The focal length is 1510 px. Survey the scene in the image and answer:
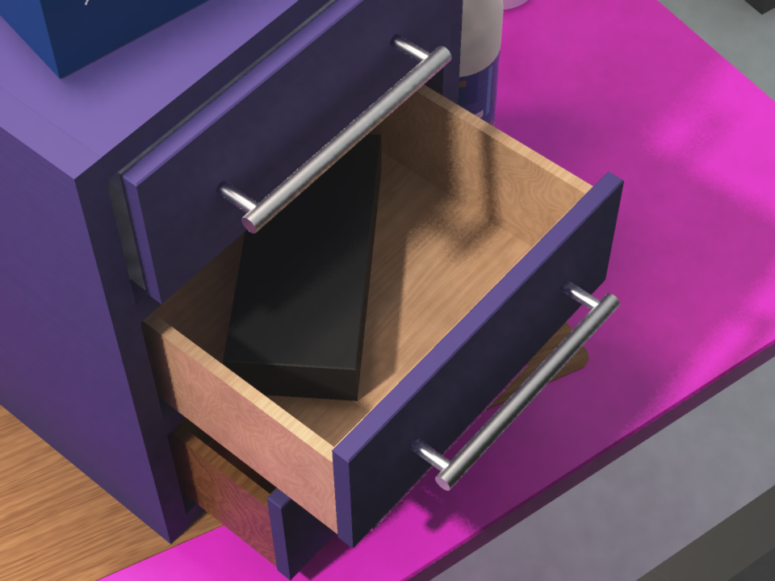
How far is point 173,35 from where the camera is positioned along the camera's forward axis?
2.616ft

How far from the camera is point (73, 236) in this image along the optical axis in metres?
0.79

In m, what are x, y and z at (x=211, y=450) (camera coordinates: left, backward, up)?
(0.114, -0.982, -0.104)

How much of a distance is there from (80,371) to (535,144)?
0.49 meters

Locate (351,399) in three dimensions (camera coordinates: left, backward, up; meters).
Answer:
(0.023, -0.952, -0.069)

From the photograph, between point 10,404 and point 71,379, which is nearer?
point 71,379

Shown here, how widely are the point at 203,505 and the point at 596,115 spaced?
0.49 m

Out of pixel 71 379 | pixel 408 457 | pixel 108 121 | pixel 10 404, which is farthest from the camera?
pixel 10 404

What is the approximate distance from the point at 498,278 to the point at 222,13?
0.29m

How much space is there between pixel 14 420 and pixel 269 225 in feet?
0.90

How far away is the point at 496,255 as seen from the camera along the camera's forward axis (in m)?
1.02

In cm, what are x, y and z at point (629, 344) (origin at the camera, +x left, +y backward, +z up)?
(-18.5, -115.6, -4.1)

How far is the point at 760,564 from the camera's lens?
590 mm

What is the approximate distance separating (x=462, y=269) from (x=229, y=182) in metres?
0.23

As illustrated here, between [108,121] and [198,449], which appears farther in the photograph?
[198,449]

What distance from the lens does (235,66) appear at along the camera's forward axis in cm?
79.8

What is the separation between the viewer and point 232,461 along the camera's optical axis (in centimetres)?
102.5

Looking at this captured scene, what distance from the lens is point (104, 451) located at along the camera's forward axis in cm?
101.6

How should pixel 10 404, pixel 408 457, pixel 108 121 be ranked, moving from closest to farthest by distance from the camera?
pixel 108 121 → pixel 408 457 → pixel 10 404

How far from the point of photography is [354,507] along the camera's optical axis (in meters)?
0.86

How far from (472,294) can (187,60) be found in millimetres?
295

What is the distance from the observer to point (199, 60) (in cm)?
78.6
